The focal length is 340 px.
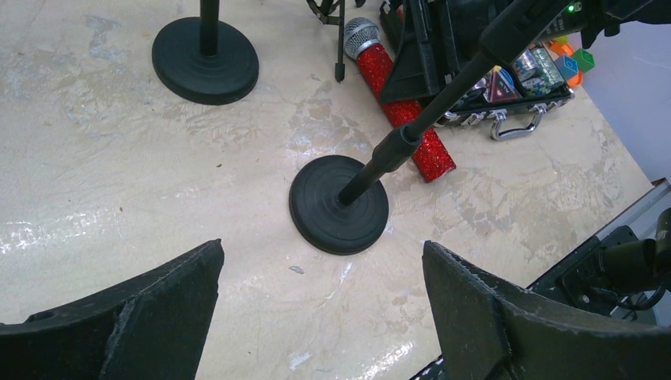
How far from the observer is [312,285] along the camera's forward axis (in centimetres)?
32.6

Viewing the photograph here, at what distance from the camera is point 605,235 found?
50.7 centimetres

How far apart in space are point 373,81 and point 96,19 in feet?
1.013

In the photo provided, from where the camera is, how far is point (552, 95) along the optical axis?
1.759ft

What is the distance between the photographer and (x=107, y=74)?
331mm

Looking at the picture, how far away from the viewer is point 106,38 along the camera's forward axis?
1.131ft

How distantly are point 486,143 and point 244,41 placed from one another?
0.353m

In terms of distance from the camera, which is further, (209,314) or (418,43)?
(418,43)

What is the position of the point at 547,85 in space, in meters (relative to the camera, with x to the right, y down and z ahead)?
(0.328, -0.170, 0.535)

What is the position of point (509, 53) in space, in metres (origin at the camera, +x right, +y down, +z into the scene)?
(0.079, -0.065, 0.158)

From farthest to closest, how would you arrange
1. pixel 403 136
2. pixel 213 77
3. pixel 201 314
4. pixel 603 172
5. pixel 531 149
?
pixel 603 172, pixel 531 149, pixel 213 77, pixel 403 136, pixel 201 314

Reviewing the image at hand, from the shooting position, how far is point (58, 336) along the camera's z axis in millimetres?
60

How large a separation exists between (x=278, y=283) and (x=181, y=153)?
0.513 ft

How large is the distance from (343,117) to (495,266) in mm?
260

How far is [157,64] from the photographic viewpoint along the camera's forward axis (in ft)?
1.118

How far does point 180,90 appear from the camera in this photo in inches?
13.55

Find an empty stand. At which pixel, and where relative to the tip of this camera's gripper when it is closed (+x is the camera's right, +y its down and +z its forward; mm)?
[339,205], offset (6, -11, 202)

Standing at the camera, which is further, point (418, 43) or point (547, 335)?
point (418, 43)
